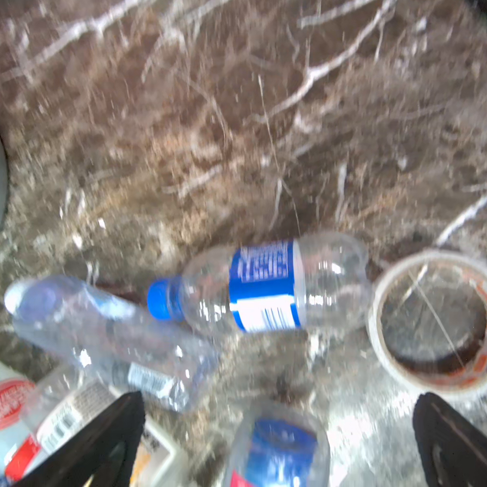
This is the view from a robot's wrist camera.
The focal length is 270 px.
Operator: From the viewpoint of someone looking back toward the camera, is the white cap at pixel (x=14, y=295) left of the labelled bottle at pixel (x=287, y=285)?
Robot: no
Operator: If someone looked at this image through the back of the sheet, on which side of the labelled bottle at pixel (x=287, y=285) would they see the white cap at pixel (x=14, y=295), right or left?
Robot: right
